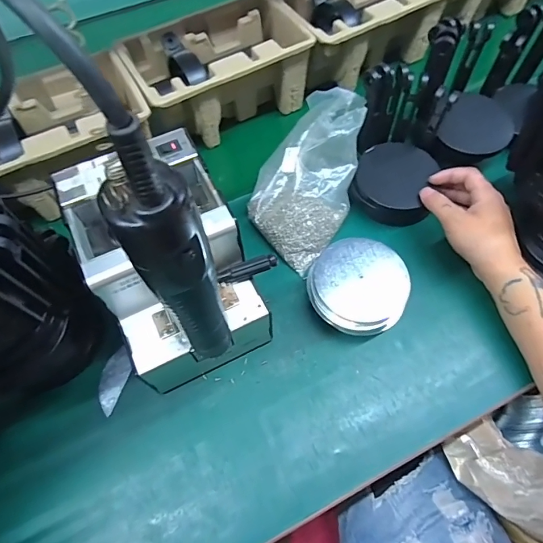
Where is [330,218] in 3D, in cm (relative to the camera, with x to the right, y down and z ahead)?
(7.0, -6.3, 48.0)

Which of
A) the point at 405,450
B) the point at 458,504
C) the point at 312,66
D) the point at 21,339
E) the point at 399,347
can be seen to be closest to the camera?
the point at 21,339

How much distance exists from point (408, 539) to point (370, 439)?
0.611 ft

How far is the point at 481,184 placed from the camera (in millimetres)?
436

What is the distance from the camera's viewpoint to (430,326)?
43.4cm

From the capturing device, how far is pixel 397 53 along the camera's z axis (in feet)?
2.165

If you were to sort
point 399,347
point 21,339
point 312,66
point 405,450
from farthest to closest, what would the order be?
point 312,66 → point 399,347 → point 405,450 → point 21,339

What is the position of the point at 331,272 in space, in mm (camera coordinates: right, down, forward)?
(61, 1, 413)

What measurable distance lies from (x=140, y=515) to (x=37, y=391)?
152 millimetres

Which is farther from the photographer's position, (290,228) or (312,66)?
(312,66)

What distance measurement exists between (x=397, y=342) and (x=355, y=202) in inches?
6.90

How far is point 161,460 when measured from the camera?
37.4 cm

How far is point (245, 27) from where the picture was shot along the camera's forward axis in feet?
1.799

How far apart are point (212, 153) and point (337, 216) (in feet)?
0.689

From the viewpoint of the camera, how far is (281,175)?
48.5cm

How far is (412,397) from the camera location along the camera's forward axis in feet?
1.303

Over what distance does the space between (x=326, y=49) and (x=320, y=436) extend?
0.480 metres

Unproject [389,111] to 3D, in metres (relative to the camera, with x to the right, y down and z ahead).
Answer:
(0.137, -0.187, 0.470)

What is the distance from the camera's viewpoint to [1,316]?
27.7cm

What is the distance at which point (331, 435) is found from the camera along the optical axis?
38.2 centimetres

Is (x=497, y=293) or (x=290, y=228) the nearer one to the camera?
(x=497, y=293)

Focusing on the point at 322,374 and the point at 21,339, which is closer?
the point at 21,339

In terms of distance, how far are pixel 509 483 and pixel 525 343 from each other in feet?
0.576
